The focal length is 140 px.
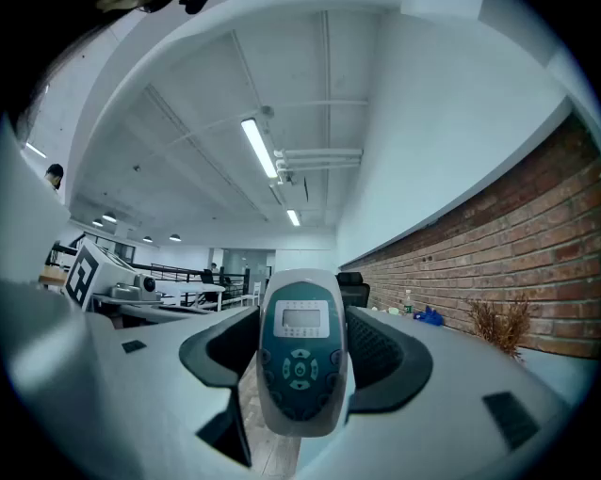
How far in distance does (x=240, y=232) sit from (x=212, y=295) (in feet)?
9.099

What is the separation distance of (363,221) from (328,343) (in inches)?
85.51

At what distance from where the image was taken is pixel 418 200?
0.746 metres

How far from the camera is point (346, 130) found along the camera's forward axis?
1753 millimetres

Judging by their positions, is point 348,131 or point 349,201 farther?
point 349,201

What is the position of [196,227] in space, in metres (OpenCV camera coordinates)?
(-4.351, -0.527, 5.203)

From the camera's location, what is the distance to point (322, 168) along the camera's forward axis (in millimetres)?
2080

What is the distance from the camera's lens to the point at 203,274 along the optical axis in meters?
3.207

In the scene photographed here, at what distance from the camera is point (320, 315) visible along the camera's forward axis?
0.084 meters

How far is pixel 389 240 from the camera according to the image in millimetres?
1219

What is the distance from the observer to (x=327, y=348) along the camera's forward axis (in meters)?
0.073

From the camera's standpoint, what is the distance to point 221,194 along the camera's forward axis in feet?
11.526

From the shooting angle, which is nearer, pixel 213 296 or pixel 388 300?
pixel 388 300

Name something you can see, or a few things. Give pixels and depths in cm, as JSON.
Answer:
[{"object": "remote", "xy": [299, 352], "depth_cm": 7.3}]

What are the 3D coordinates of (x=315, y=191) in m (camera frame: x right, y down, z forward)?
(0.359, -1.201, 3.401)

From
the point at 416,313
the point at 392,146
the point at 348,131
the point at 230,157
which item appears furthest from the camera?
the point at 230,157

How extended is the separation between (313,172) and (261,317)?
118.71 inches

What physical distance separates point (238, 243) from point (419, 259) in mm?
5386
